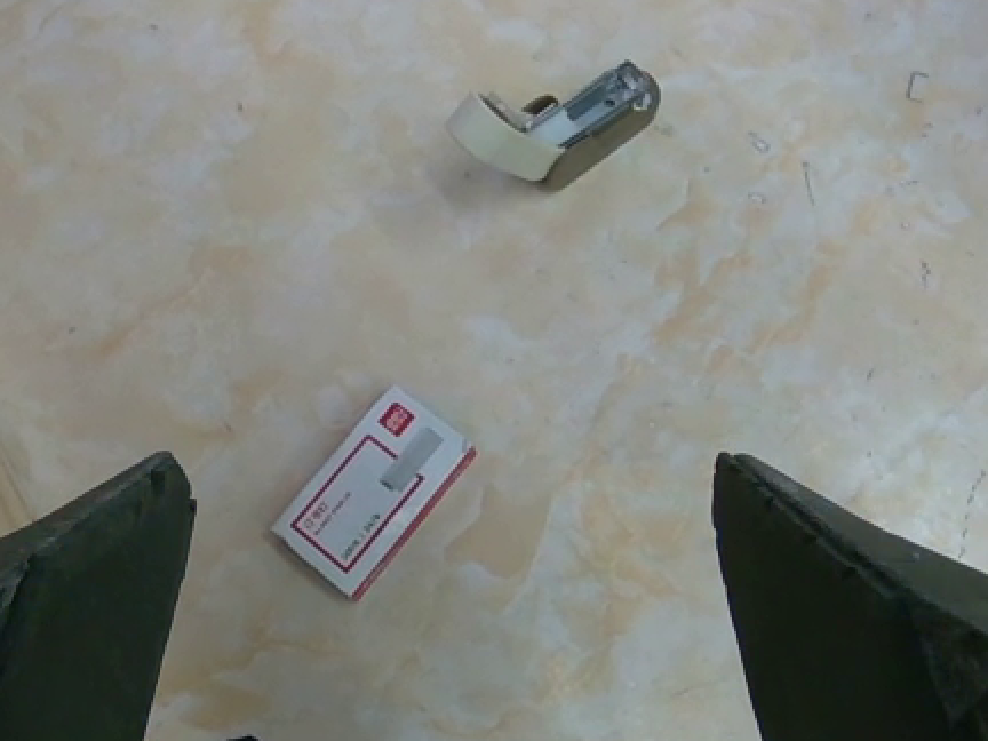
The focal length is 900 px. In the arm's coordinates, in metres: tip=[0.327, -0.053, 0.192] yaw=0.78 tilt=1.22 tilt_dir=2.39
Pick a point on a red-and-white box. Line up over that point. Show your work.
Red-and-white box: at (396, 465)
Where the gripper would land: (509, 589)
Error right in the image ≈ -0.038 m
Error up in the image ≈ 0.042 m
Image right, in the arm's axes = (cos(yaw), sin(yaw)) = (cos(0.78), sin(0.78)) = (0.711, 0.703)
Image up, in the arm's axes = (-sin(yaw), cos(yaw)) = (-0.703, 0.711)
Move = error right × image right + error up × image up = -0.038 × (0.711, 0.703) + 0.042 × (-0.703, 0.711) = (-0.057, 0.003) m
New position = tip + move = (0.327, -0.053) + (-0.057, 0.003) = (0.270, -0.050) m
Distance to move = √((-0.057)² + 0.003²) = 0.057 m
Lined up already (within 0.02 m)? 0.057 ≥ 0.02, so no
